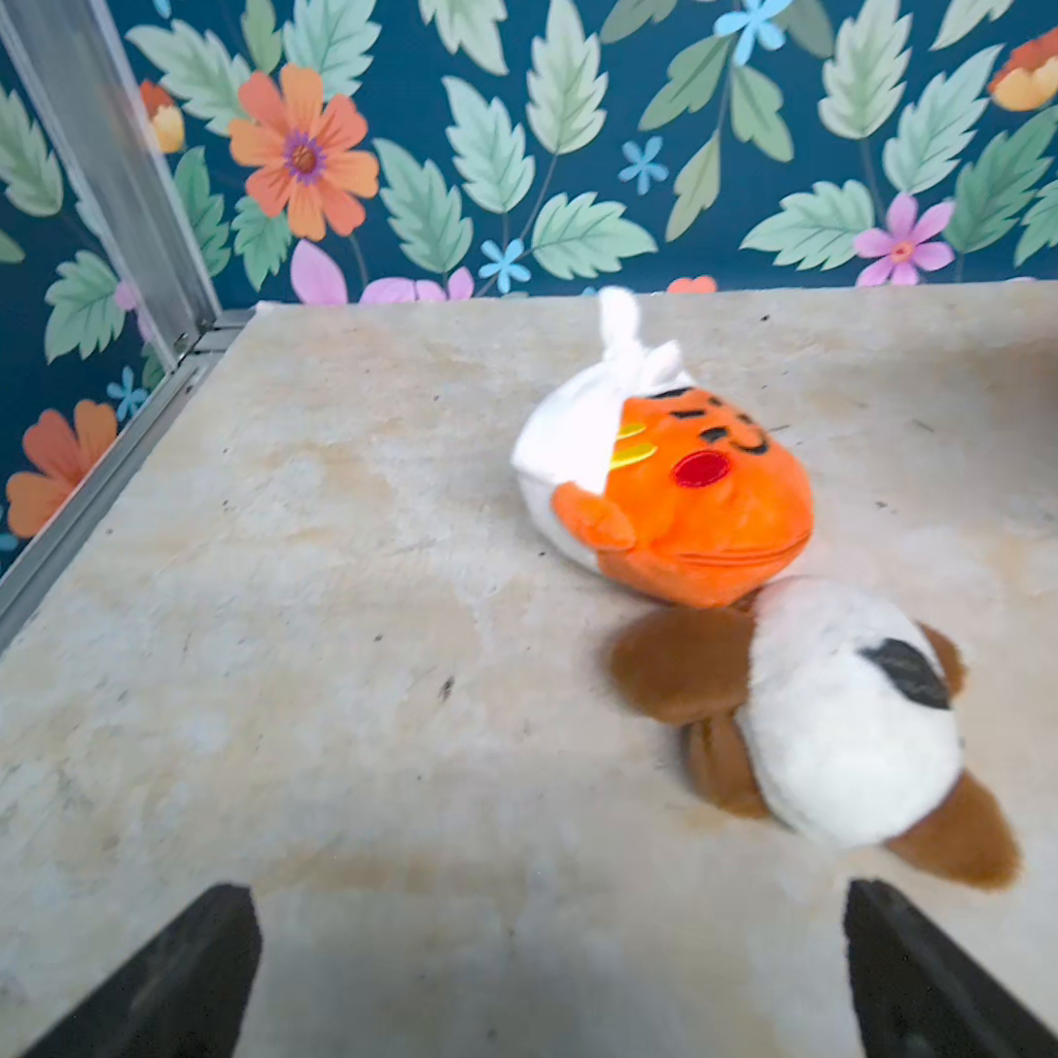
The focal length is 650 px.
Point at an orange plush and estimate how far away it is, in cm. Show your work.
Pixel: (665, 490)
Opposite edges: (561, 388), (760, 584)
Apparent size = sqrt((760 - 561)^2 + (584 - 388)^2) = 279 px
True size: about 8.8 cm
Depth = focal length * true size / apparent size = 650 * 8.8 / 279 = 20.5 cm
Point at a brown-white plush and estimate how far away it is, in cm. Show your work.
Pixel: (808, 685)
Opposite edges: (792, 826), (869, 596)
Apparent size = sqrt((869 - 792)^2 + (826 - 596)^2) = 243 px
True size: about 6.7 cm
Depth = focal length * true size / apparent size = 650 * 6.7 / 243 = 17.9 cm
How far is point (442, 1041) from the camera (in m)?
0.154
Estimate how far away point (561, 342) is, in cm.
39.2
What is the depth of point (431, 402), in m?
0.352
